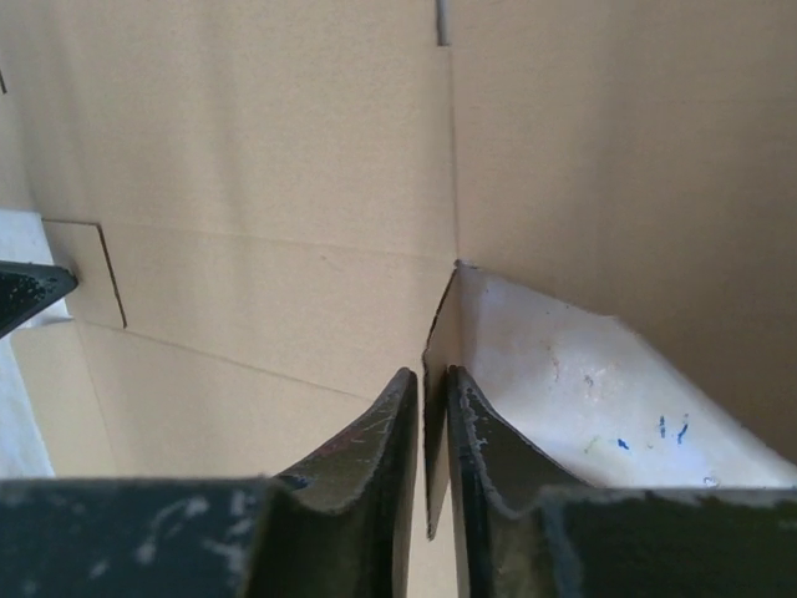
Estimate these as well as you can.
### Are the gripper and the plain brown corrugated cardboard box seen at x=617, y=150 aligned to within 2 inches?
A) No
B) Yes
A) No

